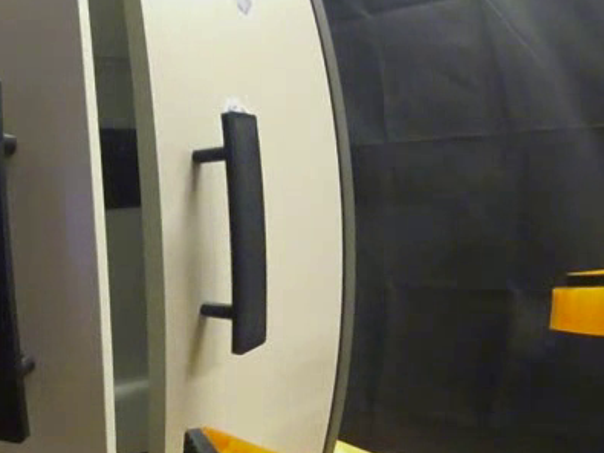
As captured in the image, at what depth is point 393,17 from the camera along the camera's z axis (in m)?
1.203

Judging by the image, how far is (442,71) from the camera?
1.153m

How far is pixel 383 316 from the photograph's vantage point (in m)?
1.245

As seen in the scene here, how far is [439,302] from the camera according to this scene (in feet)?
3.843

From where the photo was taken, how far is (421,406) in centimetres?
118.5

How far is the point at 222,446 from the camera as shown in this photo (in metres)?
0.134

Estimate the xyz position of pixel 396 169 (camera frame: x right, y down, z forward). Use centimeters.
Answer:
(25.0, -15.5, 123.3)

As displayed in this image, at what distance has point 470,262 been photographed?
1.134 meters

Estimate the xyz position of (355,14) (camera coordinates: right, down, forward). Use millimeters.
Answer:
(205, -634, 1257)

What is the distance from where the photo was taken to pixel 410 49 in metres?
1.190

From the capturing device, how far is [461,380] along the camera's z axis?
113.7 cm

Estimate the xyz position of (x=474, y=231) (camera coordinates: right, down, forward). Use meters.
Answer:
(0.426, 0.017, 1.128)
